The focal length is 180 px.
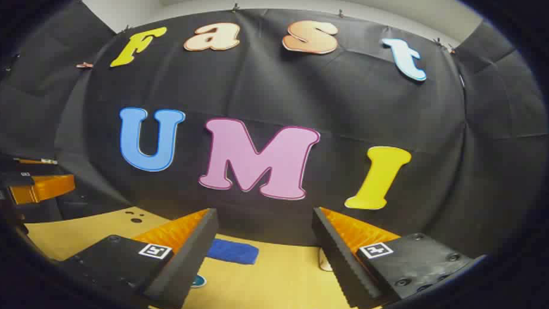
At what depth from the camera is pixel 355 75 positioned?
50.3cm

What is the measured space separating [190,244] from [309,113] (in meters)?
0.530

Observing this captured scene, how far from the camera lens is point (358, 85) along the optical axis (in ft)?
1.672

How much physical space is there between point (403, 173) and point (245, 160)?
1.988 feet

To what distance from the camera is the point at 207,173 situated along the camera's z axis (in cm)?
57.7

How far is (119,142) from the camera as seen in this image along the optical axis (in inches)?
19.95

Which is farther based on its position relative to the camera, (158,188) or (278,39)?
(158,188)

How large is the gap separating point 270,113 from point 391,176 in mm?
519

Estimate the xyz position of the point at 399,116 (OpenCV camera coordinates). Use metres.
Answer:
(0.459, -0.156, 0.518)

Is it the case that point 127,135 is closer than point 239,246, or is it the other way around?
point 127,135

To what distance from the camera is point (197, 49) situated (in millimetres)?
526

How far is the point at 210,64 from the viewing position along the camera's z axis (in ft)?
1.731

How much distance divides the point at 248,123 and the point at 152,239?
508 millimetres

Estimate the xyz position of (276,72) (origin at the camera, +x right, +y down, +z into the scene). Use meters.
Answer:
(0.009, -0.302, 0.532)

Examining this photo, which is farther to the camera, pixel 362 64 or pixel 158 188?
pixel 158 188

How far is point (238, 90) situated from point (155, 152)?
411mm

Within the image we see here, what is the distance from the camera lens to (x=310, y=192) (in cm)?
58.4

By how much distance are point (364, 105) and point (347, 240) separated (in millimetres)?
558

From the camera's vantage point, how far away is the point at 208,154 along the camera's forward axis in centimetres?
57.1

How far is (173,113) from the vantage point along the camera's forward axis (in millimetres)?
553

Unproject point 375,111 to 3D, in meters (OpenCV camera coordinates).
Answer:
(0.345, -0.161, 0.523)
